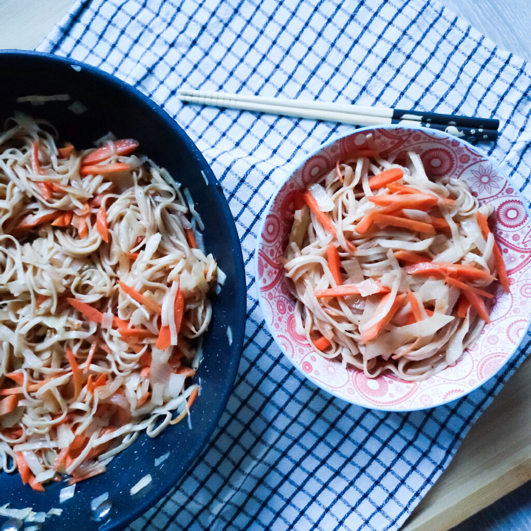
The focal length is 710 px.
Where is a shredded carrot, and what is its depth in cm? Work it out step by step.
Position in the image: (447, 270)
Endpoints: (404, 267), (492, 277)
Apparent size = √((492 - 404)² + (277 - 267)²) = 89 px
True size ≈ 5.6 cm
Distance from the camera = focal length × true size / apparent size = 710 × 5.6 / 89 = 44.7 cm
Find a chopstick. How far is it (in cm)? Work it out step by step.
Position in the image: (347, 112)
Endpoints: (177, 93), (495, 128)
Apparent size = √((495 - 177)² + (128 - 93)²) = 320 px
True size ≈ 22.6 cm
Distance from the camera = focal length × true size / apparent size = 710 × 22.6 / 320 = 50.1 cm
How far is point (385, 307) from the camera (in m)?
0.450
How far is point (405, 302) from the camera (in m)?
0.456
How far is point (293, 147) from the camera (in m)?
0.510
